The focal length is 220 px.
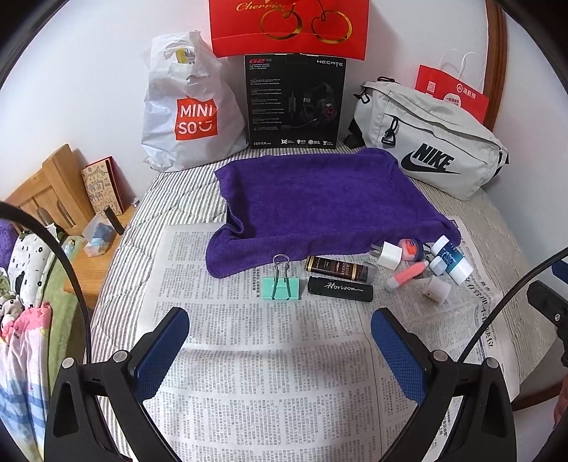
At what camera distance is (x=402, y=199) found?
358 mm

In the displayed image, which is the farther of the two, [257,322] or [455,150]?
[455,150]

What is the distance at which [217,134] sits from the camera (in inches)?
15.03

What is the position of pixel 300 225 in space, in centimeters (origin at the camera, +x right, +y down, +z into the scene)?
(2.8, -3.2, 31.7)

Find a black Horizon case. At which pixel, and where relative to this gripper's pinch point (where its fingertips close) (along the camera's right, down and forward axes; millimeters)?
(340, 289), offset (70, 14, 113)

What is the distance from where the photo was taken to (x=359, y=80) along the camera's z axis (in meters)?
0.400

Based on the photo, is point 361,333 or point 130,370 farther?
point 361,333

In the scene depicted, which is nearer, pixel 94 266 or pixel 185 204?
pixel 185 204

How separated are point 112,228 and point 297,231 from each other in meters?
0.608

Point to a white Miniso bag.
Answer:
(187,106)

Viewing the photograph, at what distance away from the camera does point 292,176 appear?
0.397 m

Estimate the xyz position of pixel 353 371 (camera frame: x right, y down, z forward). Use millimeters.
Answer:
(73, 126, 187)

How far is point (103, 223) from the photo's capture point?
1.723 feet

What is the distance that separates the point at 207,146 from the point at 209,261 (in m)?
0.268

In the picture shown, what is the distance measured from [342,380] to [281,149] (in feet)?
1.575

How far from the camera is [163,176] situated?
1.415 feet

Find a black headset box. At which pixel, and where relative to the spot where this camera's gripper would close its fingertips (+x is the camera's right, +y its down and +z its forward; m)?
(294, 101), offset (0.030, -0.347, 0.263)

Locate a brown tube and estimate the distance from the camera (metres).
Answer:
[338, 268], 0.261 metres

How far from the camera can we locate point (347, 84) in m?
0.412

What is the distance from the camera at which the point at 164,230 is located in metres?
0.316

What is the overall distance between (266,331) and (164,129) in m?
0.415

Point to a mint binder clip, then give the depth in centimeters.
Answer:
(280, 287), 24.6 centimeters

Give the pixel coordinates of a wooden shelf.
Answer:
(53, 188)
